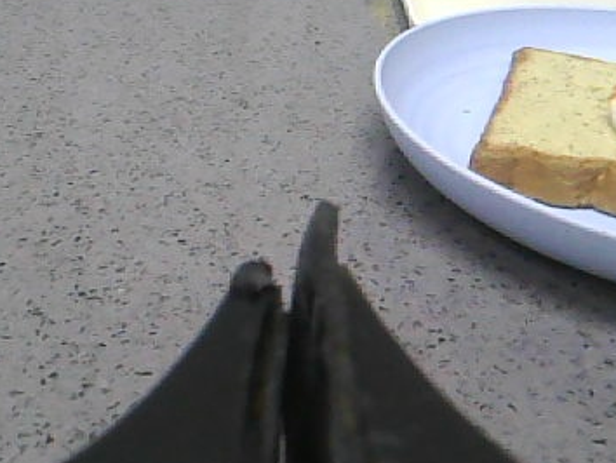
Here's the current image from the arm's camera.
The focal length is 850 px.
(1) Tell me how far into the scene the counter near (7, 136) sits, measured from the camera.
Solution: 331 mm or so.
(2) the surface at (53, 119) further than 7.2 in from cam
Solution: Yep
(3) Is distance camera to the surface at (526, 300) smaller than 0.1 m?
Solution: Nope
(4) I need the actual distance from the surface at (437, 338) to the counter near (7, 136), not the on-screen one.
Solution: About 189 mm, straight-line.
